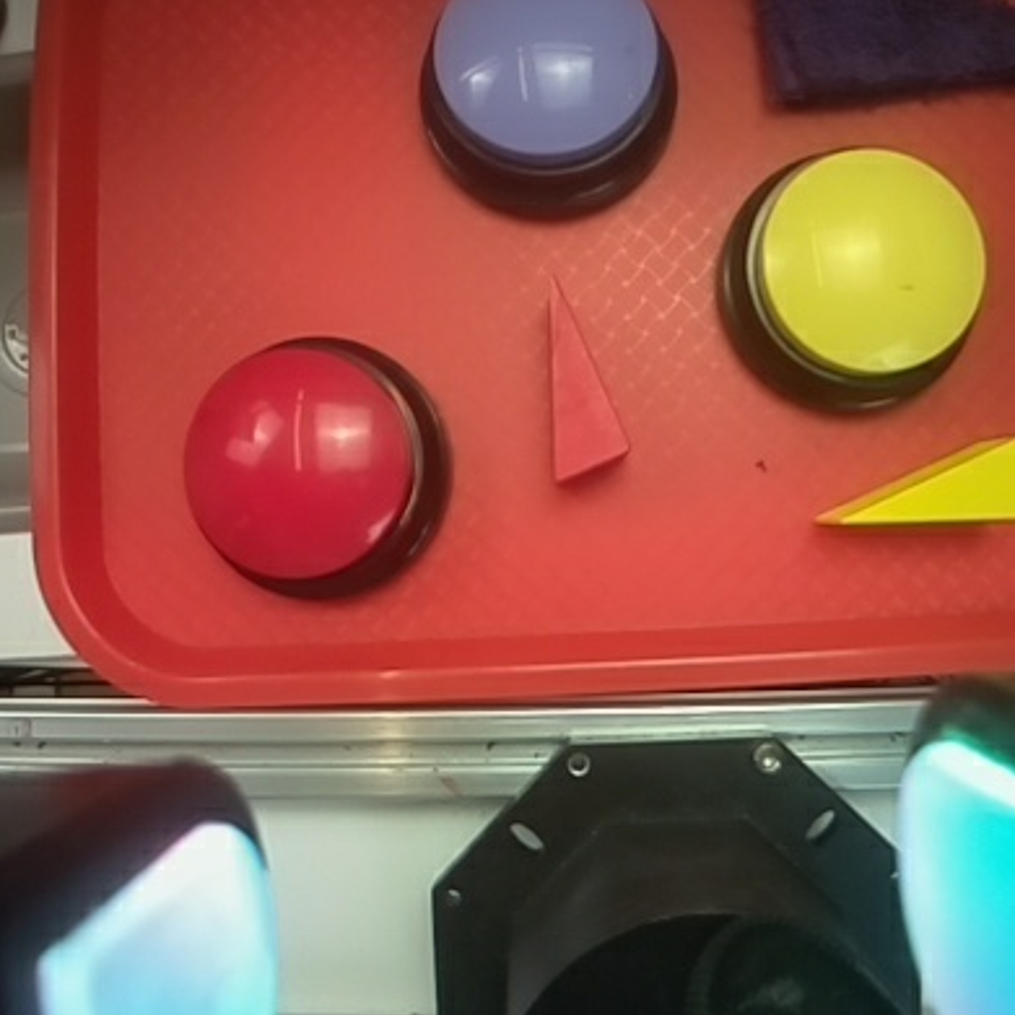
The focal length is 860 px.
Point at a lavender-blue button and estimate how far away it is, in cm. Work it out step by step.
Pixel: (546, 42)
Edges: (434, 58), (658, 58)
Size in the image = 658 − 434 = 224 px
True size ≈ 7.2 cm
Depth = focal length × true size / size in the image = 860 × 7.2 / 224 = 27.6 cm
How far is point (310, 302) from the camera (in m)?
0.295
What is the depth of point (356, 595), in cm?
29.0
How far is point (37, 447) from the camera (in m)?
0.279
